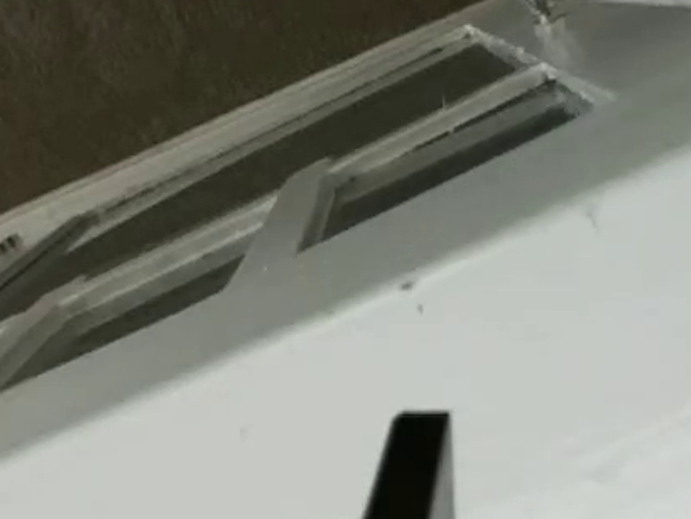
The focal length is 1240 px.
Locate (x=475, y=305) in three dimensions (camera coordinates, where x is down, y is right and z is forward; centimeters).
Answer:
(0.8, 2.3, 21.6)

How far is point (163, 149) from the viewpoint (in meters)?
1.33

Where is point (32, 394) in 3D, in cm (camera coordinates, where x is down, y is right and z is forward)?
(2.7, -6.0, 26.0)

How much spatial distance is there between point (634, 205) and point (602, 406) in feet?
0.12

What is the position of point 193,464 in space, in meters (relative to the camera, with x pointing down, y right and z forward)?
(0.036, -0.026, 0.226)

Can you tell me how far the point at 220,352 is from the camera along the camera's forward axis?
0.745 feet

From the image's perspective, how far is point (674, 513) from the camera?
0.23 m

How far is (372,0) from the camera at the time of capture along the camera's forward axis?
1.30 meters

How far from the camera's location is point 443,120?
0.61 meters

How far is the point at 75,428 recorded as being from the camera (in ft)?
0.74

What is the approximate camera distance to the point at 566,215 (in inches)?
8.33

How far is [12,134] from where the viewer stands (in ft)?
4.41

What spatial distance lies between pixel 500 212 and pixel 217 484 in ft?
0.23

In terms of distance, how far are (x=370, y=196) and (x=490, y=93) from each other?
0.11m

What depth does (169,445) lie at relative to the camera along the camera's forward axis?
225 millimetres
